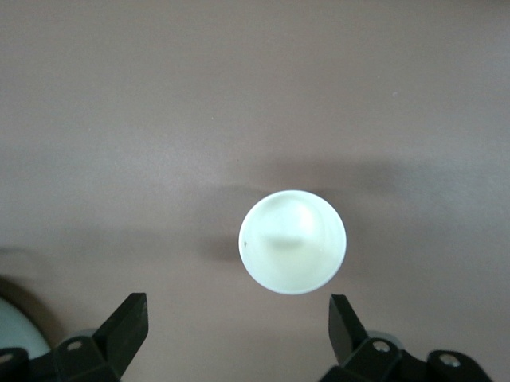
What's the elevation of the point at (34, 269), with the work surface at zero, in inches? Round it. The point at (34, 269) is 0 in above the work surface.
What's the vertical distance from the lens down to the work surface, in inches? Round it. The camera is 12 in above the work surface.
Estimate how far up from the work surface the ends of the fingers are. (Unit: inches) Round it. The fingertips are 6 in off the work surface.
